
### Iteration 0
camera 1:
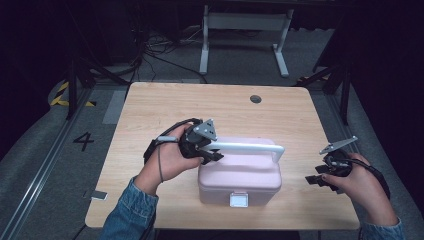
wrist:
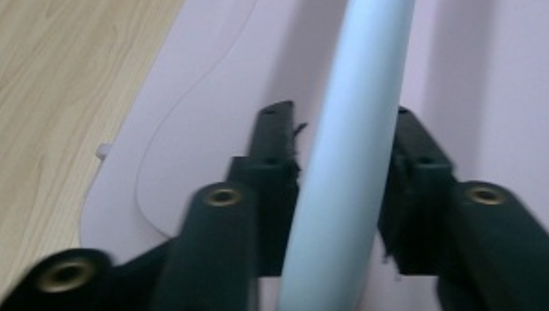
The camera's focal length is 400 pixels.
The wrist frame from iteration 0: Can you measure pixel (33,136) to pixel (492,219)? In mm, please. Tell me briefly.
Around 327mm, point to point.


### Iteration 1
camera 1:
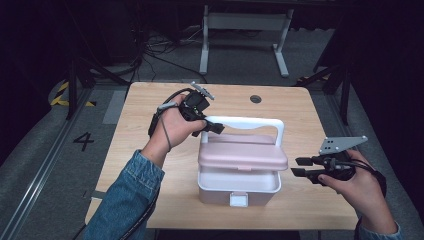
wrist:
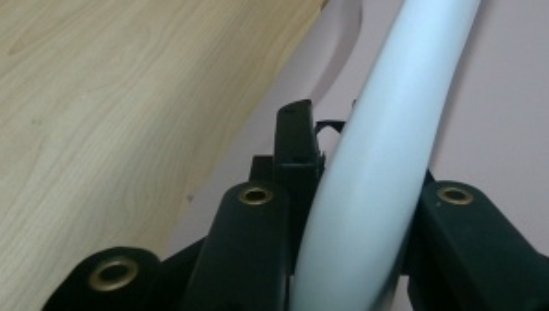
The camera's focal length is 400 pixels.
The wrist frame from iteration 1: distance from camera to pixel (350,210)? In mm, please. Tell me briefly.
The camera is 76mm from pixel (350,210).


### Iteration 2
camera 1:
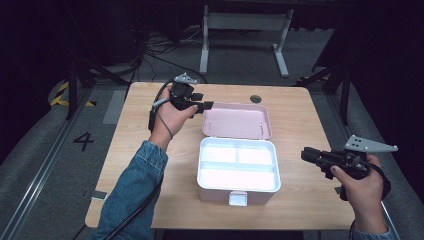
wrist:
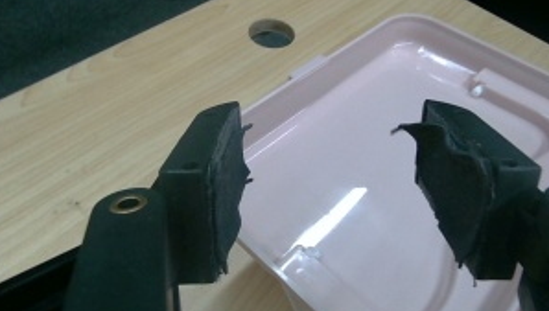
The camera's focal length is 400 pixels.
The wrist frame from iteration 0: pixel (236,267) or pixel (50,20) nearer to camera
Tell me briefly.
Pixel (236,267).

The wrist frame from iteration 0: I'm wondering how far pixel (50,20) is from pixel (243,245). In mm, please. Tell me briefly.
Just about 367mm.

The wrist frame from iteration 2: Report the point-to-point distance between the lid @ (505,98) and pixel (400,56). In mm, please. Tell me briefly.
My estimate is 79mm.

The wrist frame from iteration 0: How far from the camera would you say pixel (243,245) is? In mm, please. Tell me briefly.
Roughly 65mm from the viewpoint.

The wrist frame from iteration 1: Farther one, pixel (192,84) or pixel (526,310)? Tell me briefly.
Pixel (192,84) is deeper.

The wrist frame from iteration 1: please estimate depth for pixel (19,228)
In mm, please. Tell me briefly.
That's 269mm.

